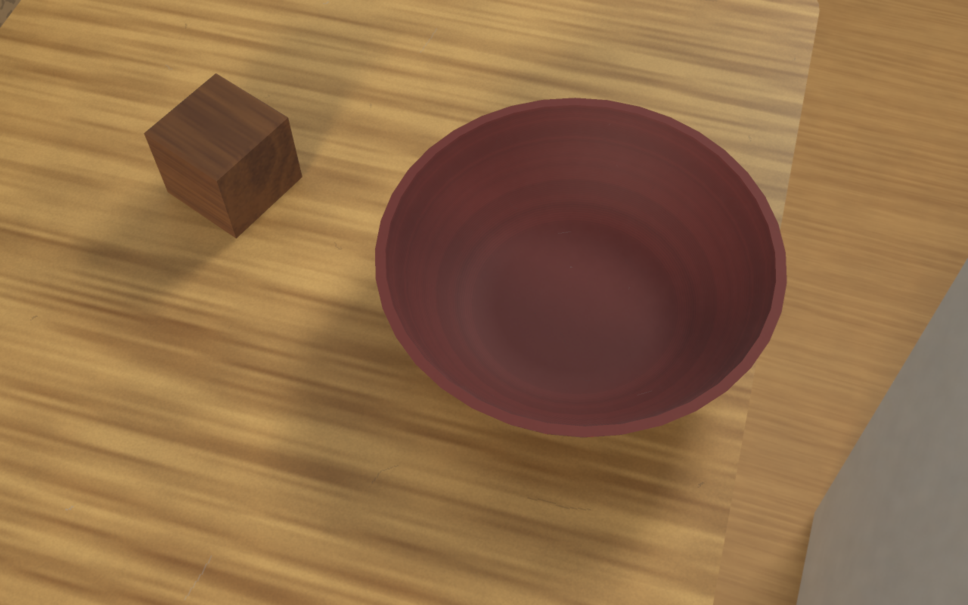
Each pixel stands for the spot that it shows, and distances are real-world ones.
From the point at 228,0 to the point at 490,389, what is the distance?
20.0 centimetres

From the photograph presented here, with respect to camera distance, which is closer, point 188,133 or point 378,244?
point 378,244

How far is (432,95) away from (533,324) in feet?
0.338

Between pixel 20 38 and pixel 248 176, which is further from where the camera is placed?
pixel 20 38

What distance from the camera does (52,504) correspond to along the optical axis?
32.1 cm

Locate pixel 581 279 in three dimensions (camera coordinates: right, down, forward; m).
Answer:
(0.030, -0.007, 0.354)

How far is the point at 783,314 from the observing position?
127.4 centimetres

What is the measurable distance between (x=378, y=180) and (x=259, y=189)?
0.040m

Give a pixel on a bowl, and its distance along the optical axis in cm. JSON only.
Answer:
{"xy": [581, 267], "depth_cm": 35.6}

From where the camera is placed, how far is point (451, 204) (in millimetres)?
353

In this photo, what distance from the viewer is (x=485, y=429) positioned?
331 mm

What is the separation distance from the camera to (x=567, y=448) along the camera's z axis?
327 mm

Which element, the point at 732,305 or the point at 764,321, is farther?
the point at 732,305

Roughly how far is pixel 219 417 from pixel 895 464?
0.613 meters

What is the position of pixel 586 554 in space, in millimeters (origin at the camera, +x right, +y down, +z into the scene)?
(28, 69, 310)

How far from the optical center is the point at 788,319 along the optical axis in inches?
50.01

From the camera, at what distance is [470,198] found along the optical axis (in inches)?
14.06

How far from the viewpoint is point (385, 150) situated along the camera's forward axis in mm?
388
